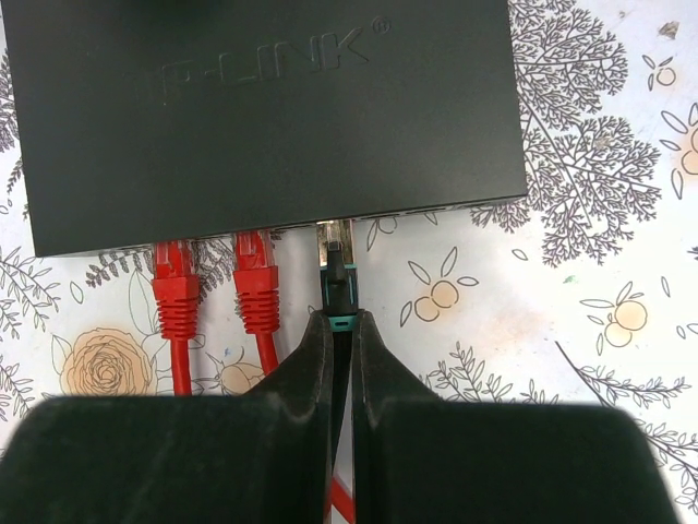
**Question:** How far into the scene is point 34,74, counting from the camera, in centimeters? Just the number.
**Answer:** 14.2

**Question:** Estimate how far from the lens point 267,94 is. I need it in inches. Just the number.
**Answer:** 5.1

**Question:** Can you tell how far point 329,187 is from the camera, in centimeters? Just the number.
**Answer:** 13.0

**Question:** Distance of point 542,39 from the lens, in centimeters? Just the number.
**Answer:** 14.0

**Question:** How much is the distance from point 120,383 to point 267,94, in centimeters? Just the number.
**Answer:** 12.5

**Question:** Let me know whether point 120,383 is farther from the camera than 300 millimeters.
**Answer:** nope

